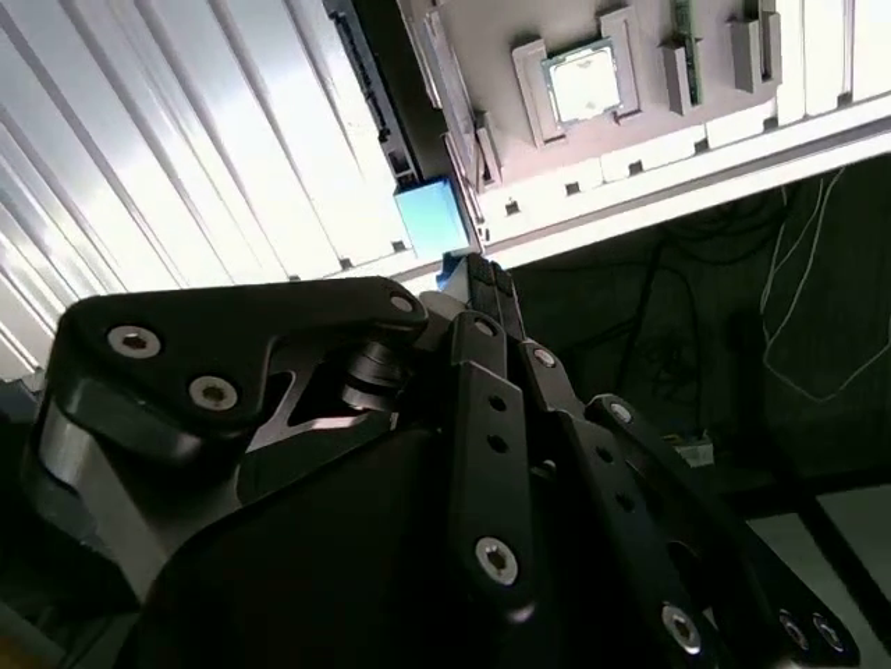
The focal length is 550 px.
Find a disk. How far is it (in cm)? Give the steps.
Location: (430, 216)
Edge pixels: (421, 183), (443, 254)
Apparent span = √((443 - 421)² + (254 - 183)²) = 74 px
Physical span ≈ 2.7 cm
Distance = focal length · physical span / apparent span = 550 · 2.7 / 74 = 20.1 cm
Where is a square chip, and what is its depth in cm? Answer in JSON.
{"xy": [579, 78], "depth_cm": 29.9}
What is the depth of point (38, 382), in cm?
45.1
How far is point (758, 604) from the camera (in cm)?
8.4
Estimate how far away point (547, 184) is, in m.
0.350
